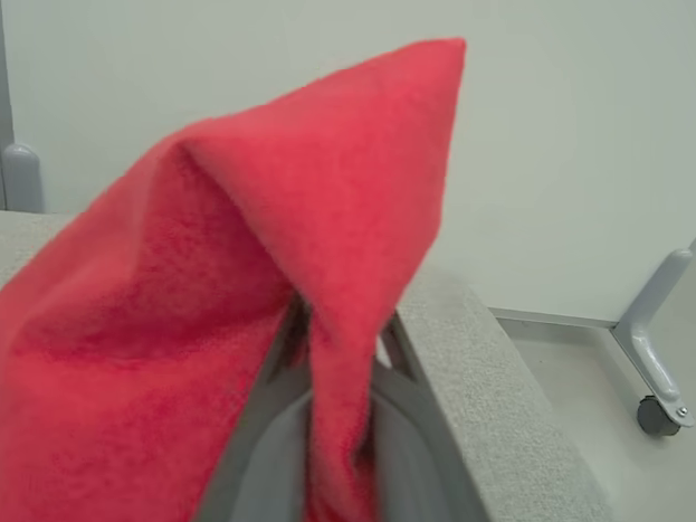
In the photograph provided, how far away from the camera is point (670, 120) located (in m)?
0.815

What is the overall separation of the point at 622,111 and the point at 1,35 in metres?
0.783

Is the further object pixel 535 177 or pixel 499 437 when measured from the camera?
pixel 535 177

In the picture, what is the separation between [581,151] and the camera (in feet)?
2.668

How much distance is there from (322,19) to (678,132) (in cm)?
56.8

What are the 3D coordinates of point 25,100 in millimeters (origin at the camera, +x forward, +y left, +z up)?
(602, 368, 184)

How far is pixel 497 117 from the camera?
29.33 inches

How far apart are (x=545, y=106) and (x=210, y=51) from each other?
44.3 centimetres

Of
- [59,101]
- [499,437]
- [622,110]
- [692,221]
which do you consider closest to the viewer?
[499,437]

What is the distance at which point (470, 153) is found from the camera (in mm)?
772

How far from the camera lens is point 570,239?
93.1 cm

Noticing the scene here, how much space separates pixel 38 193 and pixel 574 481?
2.189 ft

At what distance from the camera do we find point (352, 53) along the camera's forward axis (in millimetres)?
645

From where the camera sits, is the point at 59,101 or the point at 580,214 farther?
the point at 580,214

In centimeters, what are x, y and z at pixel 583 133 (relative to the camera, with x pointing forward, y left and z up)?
(79.2, -33.2, 18.0)

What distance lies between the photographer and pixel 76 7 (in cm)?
55.5

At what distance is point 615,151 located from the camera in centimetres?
82.8
